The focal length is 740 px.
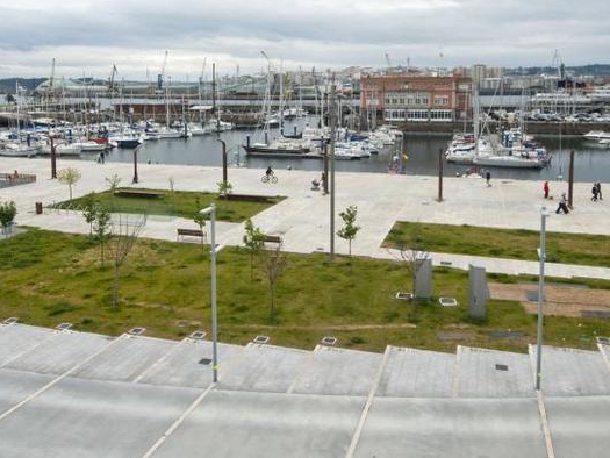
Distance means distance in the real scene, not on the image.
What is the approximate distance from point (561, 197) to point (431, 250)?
1672cm

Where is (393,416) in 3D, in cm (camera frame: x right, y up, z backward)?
(176, -375, -1488)

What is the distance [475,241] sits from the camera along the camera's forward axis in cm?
3248

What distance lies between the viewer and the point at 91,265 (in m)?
27.5

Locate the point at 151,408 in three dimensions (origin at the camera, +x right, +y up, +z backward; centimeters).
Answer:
(-317, -371, -1515)

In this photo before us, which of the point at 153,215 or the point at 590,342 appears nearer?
the point at 590,342

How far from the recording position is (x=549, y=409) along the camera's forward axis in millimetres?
15300

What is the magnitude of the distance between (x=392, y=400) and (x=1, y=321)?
38.5ft

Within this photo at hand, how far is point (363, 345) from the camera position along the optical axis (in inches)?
749

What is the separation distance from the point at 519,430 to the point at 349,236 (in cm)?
1397

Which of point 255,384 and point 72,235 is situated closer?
point 255,384

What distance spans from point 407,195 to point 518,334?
25497mm

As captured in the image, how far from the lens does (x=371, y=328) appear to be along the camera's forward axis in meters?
20.4

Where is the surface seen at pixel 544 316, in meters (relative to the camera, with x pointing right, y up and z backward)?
(6.82, -2.51, -21.56)

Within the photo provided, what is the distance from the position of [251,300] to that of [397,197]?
75.7ft

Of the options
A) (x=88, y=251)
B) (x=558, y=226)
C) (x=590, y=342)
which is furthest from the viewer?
(x=558, y=226)

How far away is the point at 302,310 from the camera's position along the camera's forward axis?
22.0 meters

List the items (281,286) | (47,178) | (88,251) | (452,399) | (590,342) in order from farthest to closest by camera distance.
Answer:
(47,178) → (88,251) → (281,286) → (590,342) → (452,399)

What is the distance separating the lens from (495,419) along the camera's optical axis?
14901 millimetres

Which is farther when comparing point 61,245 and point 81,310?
point 61,245

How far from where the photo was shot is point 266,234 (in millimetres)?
33526

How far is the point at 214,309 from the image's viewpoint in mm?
16899

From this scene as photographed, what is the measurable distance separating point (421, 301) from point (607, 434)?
360 inches
